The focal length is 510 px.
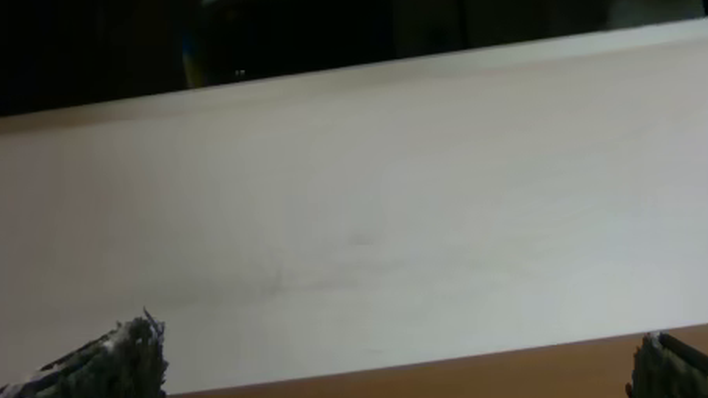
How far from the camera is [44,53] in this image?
2.351 feet

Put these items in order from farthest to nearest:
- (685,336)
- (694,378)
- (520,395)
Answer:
(685,336) > (520,395) > (694,378)

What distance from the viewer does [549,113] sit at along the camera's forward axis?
1.933 ft

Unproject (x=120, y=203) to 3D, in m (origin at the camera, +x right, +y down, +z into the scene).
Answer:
(-0.285, 0.005, 0.659)

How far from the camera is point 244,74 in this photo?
680 mm

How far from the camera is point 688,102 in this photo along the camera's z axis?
56.9cm

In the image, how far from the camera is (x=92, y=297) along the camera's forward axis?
68.4 cm

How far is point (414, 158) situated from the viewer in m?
0.615

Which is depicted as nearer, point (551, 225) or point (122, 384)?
point (122, 384)

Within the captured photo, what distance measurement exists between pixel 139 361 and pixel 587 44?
2.006 ft

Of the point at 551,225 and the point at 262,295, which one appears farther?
the point at 262,295

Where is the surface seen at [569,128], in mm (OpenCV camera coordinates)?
(264, -85, 590)

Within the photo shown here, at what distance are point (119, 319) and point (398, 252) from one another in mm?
367

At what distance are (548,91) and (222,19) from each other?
0.428m

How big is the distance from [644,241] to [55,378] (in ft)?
2.185

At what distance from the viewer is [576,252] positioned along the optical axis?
61.4cm

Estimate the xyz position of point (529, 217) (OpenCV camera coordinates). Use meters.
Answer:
(0.219, 0.023, 0.613)

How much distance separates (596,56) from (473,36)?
155mm

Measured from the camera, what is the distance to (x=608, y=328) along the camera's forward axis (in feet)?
2.054

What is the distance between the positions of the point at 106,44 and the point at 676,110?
73.8 cm

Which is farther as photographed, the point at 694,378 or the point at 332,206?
the point at 332,206

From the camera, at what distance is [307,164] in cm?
62.9

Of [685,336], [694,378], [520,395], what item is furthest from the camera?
[685,336]
